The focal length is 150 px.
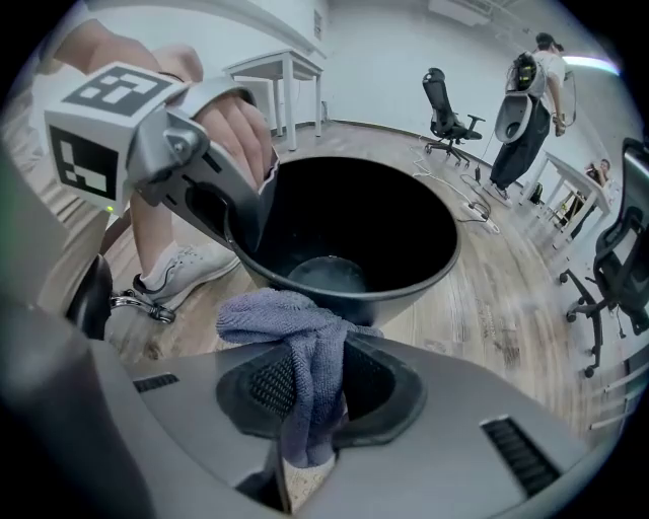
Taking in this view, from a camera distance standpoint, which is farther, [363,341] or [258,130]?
[258,130]

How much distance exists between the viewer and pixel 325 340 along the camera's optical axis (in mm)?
85

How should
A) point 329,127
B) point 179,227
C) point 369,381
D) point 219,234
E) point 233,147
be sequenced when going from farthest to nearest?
point 329,127 → point 179,227 → point 219,234 → point 233,147 → point 369,381

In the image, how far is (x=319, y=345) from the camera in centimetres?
8.5

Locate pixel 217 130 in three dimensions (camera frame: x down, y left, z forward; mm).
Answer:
(-86, 70, 74)

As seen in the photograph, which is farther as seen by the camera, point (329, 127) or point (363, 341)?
point (329, 127)

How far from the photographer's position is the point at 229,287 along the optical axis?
0.349 meters

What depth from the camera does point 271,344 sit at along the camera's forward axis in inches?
3.15

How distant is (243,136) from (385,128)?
152.19 inches

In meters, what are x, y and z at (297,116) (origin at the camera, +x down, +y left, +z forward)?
(-2.304, 0.397, 1.971)

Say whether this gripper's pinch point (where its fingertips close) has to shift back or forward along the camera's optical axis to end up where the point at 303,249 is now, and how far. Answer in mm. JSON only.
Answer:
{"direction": "forward", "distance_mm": 141}

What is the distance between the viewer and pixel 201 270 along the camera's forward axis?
0.313 meters

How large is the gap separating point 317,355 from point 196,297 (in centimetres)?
40.2

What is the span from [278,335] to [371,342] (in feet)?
0.182

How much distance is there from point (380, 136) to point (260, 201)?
266.1cm

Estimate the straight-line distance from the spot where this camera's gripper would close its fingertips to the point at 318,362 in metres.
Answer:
0.027

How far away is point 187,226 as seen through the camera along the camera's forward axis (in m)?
0.481

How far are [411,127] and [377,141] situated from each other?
1932 mm

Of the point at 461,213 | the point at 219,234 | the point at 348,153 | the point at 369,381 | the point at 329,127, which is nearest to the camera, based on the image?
the point at 369,381

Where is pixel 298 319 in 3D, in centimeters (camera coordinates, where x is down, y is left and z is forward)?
(3.7, 1.4, 8.5)

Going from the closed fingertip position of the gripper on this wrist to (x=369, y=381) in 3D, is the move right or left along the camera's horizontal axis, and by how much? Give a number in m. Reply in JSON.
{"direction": "right", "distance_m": 0.032}

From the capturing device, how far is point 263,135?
111 millimetres

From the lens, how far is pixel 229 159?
0.081m

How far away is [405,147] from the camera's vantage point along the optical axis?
4.903 ft

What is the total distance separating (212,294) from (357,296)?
0.391m

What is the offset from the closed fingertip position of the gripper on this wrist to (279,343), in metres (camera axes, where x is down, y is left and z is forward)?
(-0.002, 0.018, -0.025)
